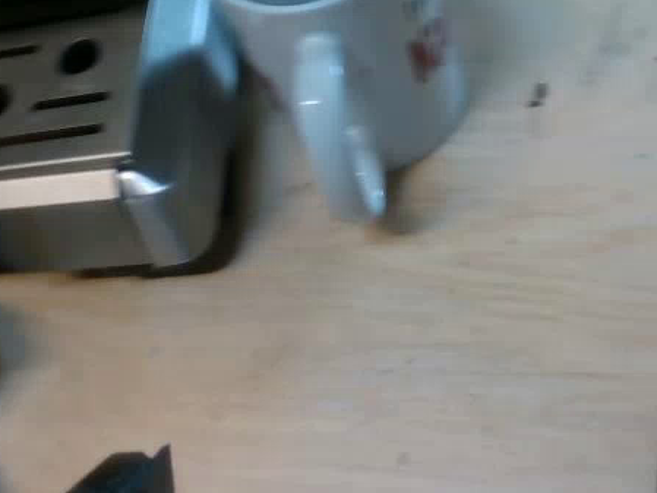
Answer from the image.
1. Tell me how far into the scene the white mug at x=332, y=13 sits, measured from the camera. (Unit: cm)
30.3 cm
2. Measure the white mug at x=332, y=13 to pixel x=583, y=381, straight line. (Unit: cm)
15.2 cm
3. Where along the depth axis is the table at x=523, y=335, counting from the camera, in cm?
32.2 cm
